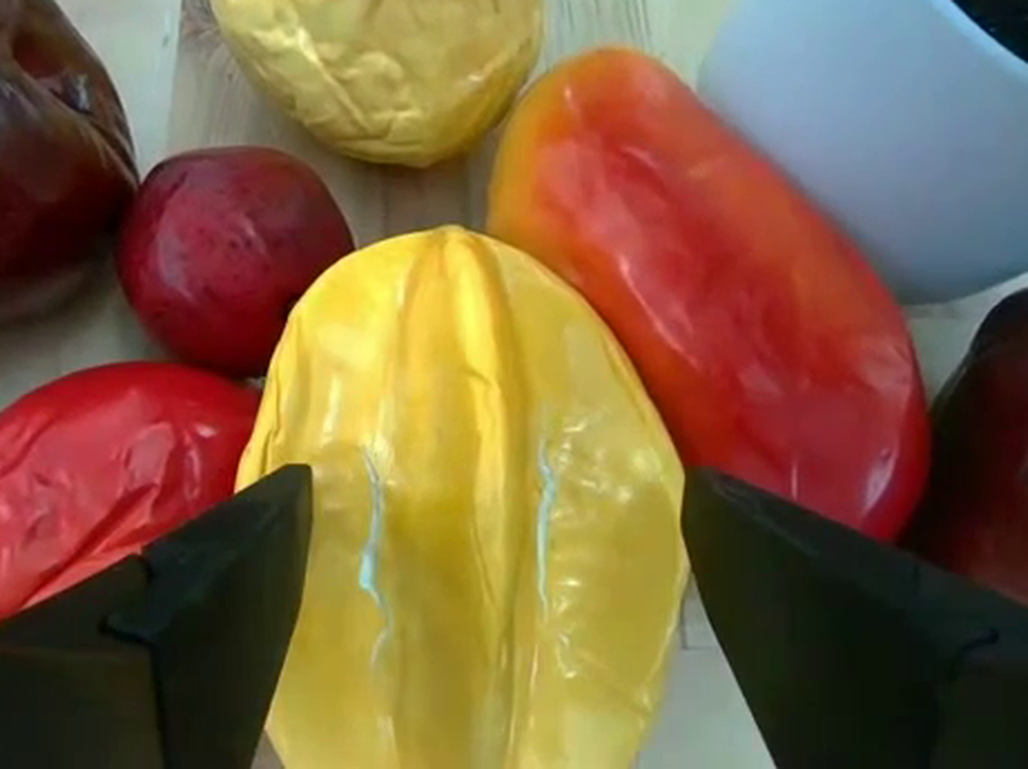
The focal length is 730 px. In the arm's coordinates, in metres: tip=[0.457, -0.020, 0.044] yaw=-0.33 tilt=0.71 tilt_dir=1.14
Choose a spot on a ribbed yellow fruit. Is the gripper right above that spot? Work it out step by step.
Ribbed yellow fruit: at (464, 491)
Spot straight below the gripper: (501, 494)
Gap right in the picture ≈ -0.006 m
Gap up in the picture ≈ -0.001 m
Picture right, in the arm's axes = (cos(yaw), sin(yaw)) = (cos(-0.33), sin(-0.33)) = (0.946, -0.324)
Picture up, in the arm's axes = (-sin(yaw), cos(yaw)) = (0.324, 0.946)
Move = gap right × picture right + gap up × picture up = -0.006 × (0.946, -0.324) + (-0.001) × (0.324, 0.946) = (-0.006, 0.001) m
Target = tip + move = (0.457, -0.020) + (-0.006, 0.001) = (0.451, -0.019) m
Distance to move = √((-0.006)² + 0.001²) = 0.006 m
Lined up (within 0.02 m)? 0.006 < 0.02, so yes
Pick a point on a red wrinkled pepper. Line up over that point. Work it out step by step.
Red wrinkled pepper: at (10, 502)
Spot straight below the gripper: (501, 494)
Gap right in the picture ≈ -0.076 m
Gap up in the picture ≈ -0.002 m
Picture right, in the arm's axes = (cos(yaw), sin(yaw)) = (cos(-0.33), sin(-0.33)) = (0.946, -0.324)
Picture up, in the arm's axes = (-sin(yaw), cos(yaw)) = (0.324, 0.946)
Move = gap right × picture right + gap up × picture up = -0.076 × (0.946, -0.324) + (-0.002) × (0.324, 0.946) = (-0.073, 0.023) m
Target = tip + move = (0.457, -0.020) + (-0.073, 0.023) = (0.384, 0.003) m
Distance to move = √((-0.073)² + 0.023²) = 0.077 m
Lined up before the move (within 0.02 m)? 0.077 ≥ 0.02, so no
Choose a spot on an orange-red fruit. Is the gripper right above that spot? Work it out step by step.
Orange-red fruit: at (712, 279)
Spot straight below the gripper: (501, 494)
Gap right in the picture ≈ 0.040 m
Gap up in the picture ≈ 0.039 m
Picture right, in the arm's axes = (cos(yaw), sin(yaw)) = (cos(-0.33), sin(-0.33)) = (0.946, -0.324)
Picture up, in the arm's axes = (-sin(yaw), cos(yaw)) = (0.324, 0.946)
Move = gap right × picture right + gap up × picture up = 0.040 × (0.946, -0.324) + 0.039 × (0.324, 0.946) = (0.050, 0.024) m
Target = tip + move = (0.457, -0.020) + (0.050, 0.024) = (0.507, 0.004) m
Distance to move = √(0.050² + 0.024²) = 0.055 m
Lined up (within 0.02 m)? 0.055 ≥ 0.02, so no
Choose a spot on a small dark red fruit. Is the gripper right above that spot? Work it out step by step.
Small dark red fruit: at (228, 248)
Spot straight below the gripper: (501, 494)
Gap right in the picture ≈ -0.047 m
Gap up in the picture ≈ 0.045 m
Picture right, in the arm's axes = (cos(yaw), sin(yaw)) = (cos(-0.33), sin(-0.33)) = (0.946, -0.324)
Picture up, in the arm's axes = (-sin(yaw), cos(yaw)) = (0.324, 0.946)
Move = gap right × picture right + gap up × picture up = -0.047 × (0.946, -0.324) + 0.045 × (0.324, 0.946) = (-0.030, 0.058) m
Target = tip + move = (0.457, -0.020) + (-0.030, 0.058) = (0.427, 0.038) m
Distance to move = √((-0.030)² + 0.058²) = 0.065 m
Lined up (within 0.02 m)? 0.065 ≥ 0.02, so no
